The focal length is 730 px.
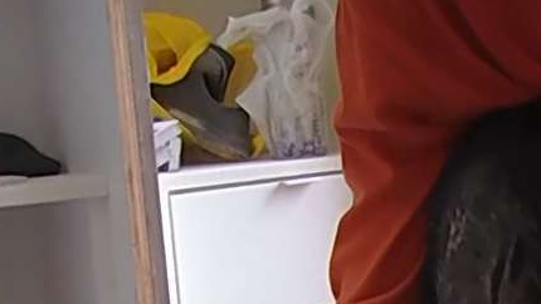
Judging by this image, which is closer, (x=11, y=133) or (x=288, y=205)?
(x=288, y=205)

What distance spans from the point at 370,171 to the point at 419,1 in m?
0.077

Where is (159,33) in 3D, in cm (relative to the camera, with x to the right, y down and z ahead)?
(-15.8, -17.0, 106.7)

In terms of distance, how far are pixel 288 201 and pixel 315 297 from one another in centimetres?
12.5

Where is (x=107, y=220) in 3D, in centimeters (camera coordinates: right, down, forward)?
(-18.8, 8.0, 86.9)

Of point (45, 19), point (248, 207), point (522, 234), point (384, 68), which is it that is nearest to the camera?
point (522, 234)

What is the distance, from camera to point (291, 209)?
0.938m

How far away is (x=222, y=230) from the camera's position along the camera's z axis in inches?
35.59

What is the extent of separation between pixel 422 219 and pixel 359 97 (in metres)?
0.061

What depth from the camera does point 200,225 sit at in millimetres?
892

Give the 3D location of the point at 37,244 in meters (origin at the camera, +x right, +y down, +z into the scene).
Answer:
(-0.423, 0.168, 1.375)

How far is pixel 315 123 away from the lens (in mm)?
1020

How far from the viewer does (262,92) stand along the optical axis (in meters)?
1.019

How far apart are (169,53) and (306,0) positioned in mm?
233

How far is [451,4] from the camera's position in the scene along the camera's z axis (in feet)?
0.797

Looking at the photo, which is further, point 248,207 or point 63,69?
point 63,69

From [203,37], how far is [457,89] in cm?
81.5

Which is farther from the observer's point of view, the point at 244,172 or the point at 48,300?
the point at 48,300

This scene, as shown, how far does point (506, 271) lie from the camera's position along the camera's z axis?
0.232 meters

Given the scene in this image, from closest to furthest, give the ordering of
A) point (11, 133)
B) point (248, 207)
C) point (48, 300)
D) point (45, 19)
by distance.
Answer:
1. point (248, 207)
2. point (11, 133)
3. point (45, 19)
4. point (48, 300)

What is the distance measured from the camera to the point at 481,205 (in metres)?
0.241

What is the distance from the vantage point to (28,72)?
1.132 meters
